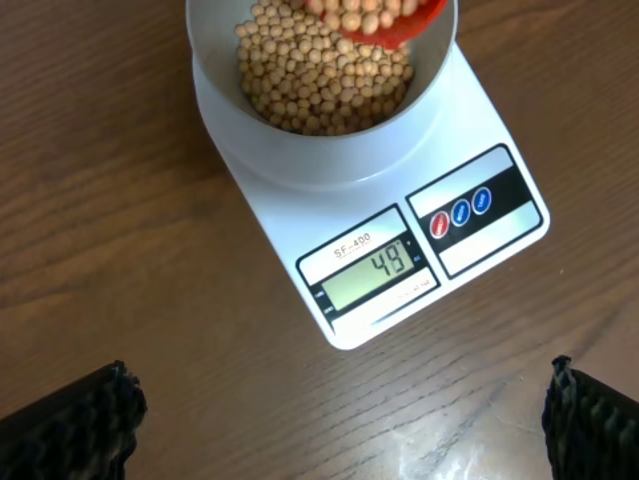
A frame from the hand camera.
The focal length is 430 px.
Side offset from my fingertips to the display? Reply in plain English. Answer: In the left-right direction, the display is displaced from the claw by 1.0 inches right.
Please estimate how far the display lies ahead of the gripper tips along its pointing axis. Reply in plain English. Answer: The forward offset of the display from the gripper's fingertips along the tool axis is 5.9 inches.
